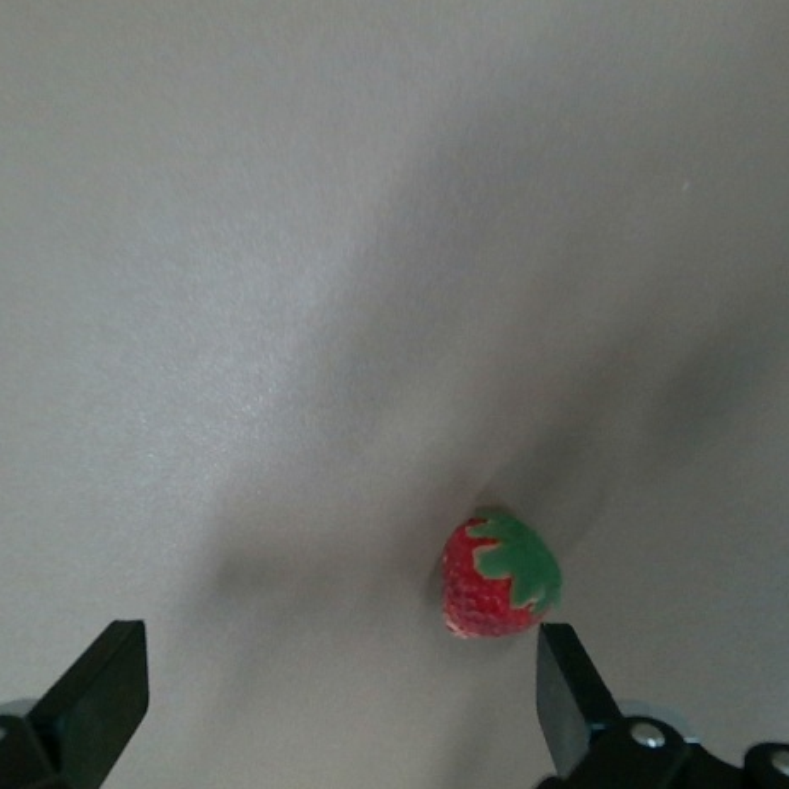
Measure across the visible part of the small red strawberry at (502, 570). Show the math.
Real size ≈ 2.9 cm
Opposite edges: (444, 573), (560, 569)
Apparent size = sqrt((560 - 444)^2 + (573 - 569)^2) = 116 px
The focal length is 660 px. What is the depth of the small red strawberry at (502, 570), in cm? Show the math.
Distance from the camera = focal length * real size / apparent size = 660 * 2.9 / 116 = 16.5 cm
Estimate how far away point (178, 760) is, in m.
0.192
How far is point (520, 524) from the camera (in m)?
0.176
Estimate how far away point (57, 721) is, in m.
0.113
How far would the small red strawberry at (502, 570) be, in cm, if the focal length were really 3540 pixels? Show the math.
Distance from the camera = focal length * real size / apparent size = 3540 * 2.9 / 116 = 88.5 cm
